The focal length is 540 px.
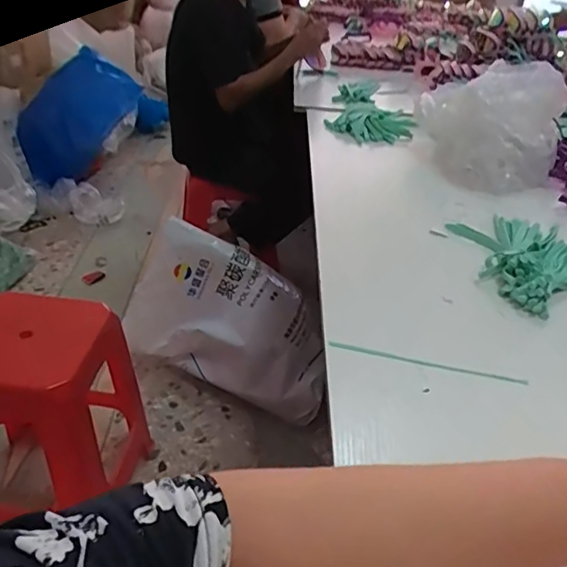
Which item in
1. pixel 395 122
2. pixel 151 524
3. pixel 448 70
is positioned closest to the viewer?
pixel 151 524

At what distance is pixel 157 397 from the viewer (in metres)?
1.573

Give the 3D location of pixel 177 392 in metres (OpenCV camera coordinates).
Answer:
(-0.311, 0.320, 1.592)

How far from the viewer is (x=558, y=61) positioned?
1778mm

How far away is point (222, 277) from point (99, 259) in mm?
914

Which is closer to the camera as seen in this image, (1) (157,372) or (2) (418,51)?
(1) (157,372)

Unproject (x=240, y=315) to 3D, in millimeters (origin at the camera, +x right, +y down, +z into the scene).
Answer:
(-124, 93, 1546)

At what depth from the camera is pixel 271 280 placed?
1.534 metres

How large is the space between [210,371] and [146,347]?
10.19 inches

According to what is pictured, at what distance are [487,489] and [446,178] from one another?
909 millimetres

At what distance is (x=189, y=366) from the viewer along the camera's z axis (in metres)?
1.588

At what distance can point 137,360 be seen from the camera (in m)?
1.661

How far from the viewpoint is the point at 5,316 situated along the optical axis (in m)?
1.021

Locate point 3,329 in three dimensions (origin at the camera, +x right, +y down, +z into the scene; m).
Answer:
(-0.522, 0.085, 1.014)

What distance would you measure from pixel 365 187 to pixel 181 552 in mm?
872

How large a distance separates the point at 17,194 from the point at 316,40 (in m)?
1.135

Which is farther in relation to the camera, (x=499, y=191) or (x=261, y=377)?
(x=261, y=377)

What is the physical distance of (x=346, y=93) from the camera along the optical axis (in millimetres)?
1577

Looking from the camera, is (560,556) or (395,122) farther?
(395,122)

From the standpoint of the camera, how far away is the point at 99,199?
251.0 centimetres

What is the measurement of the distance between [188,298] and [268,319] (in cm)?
25.4

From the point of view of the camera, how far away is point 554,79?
1.036 metres

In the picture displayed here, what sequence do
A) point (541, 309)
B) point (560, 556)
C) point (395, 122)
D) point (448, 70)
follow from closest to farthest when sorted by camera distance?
point (560, 556), point (541, 309), point (395, 122), point (448, 70)
